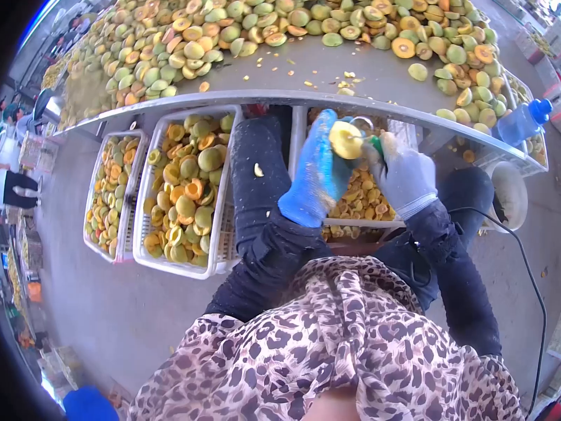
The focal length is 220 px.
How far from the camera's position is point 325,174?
25.1 cm

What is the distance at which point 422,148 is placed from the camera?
52.7 cm

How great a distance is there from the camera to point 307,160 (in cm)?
24.7

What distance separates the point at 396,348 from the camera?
0.141m

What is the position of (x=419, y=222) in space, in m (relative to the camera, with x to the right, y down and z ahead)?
(0.172, 0.015, 0.228)

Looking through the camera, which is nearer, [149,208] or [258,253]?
[258,253]

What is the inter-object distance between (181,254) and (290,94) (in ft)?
1.742

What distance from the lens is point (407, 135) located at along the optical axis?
0.503 meters

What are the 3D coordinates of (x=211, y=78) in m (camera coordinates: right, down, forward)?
(-0.208, -0.369, 0.507)

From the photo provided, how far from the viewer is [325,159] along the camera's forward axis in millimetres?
250

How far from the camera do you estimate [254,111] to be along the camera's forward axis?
31.15 inches

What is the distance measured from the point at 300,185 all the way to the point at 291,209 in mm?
30

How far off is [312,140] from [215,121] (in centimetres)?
50.5

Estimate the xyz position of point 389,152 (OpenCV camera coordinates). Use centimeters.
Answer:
(13.5, -7.3, 23.8)

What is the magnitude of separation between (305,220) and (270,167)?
206 mm

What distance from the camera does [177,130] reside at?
2.133ft

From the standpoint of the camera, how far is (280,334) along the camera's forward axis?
0.565 feet

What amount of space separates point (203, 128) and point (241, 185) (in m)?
0.311

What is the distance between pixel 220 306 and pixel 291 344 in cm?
14.6
